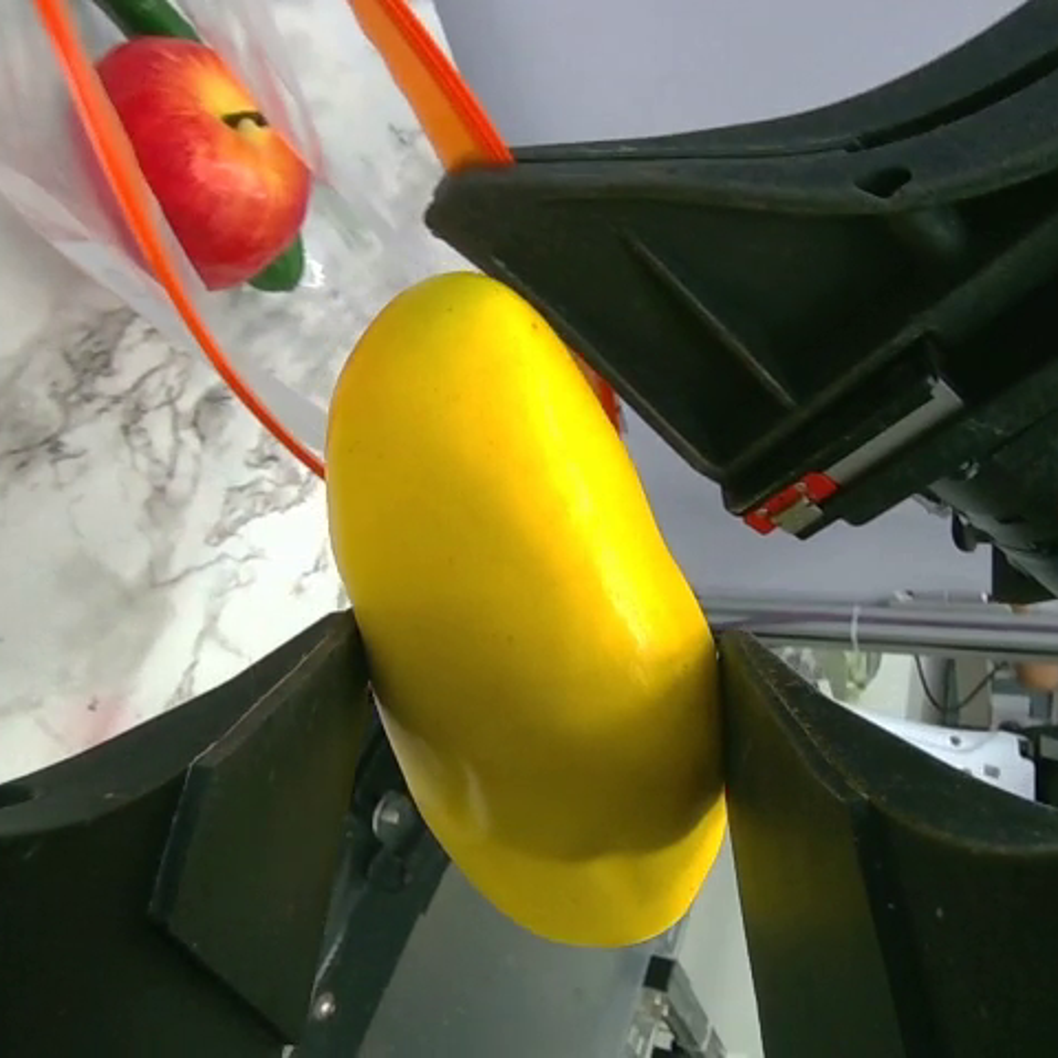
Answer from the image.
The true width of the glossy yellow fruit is 0.051 meters.
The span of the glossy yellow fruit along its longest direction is 0.109 meters.
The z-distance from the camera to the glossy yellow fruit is 0.124 meters.
